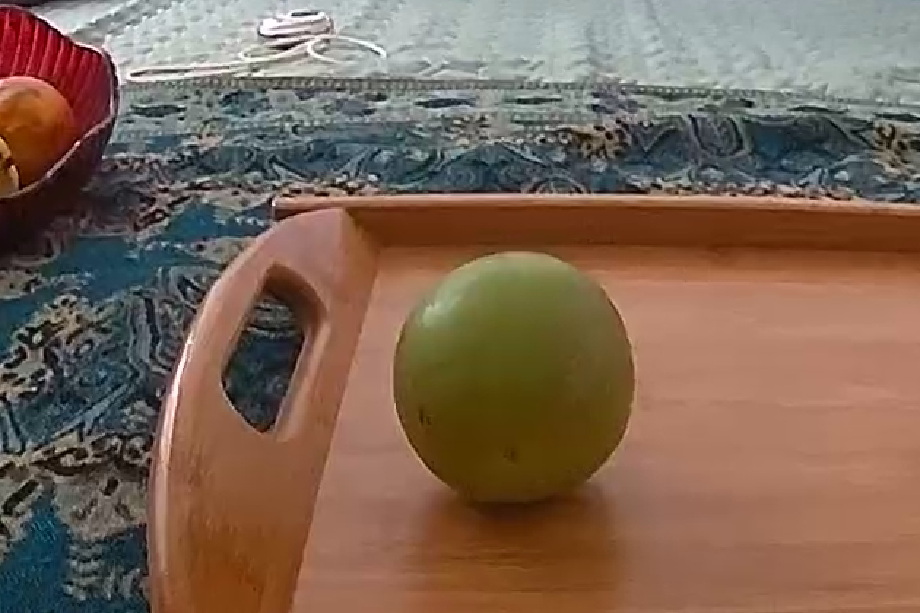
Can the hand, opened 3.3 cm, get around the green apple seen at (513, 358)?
No
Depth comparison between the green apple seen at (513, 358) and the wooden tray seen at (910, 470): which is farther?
wooden tray
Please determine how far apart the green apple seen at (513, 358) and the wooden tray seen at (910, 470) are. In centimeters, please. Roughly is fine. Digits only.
12
